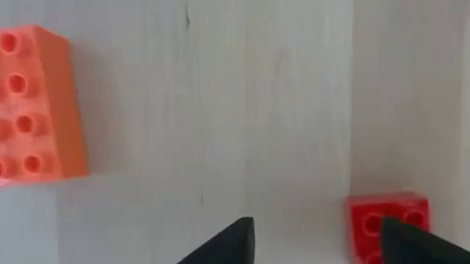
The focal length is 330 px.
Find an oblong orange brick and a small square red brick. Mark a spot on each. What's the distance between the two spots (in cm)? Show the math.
Oblong orange brick: pixel (22, 103), depth ≈ 13.5 cm
Small square red brick: pixel (368, 243), depth ≈ 12.7 cm
Offset in the image plane ≈ 15.2 cm
Depth offset = 13.5 - 12.7 = 0.8 cm
Straight-line distance = √(offset in the image plane² + depth offset²) = √(15.2² + 0.8²) = 15.2 cm
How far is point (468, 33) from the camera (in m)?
0.143
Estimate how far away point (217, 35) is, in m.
0.146
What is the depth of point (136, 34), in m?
0.147
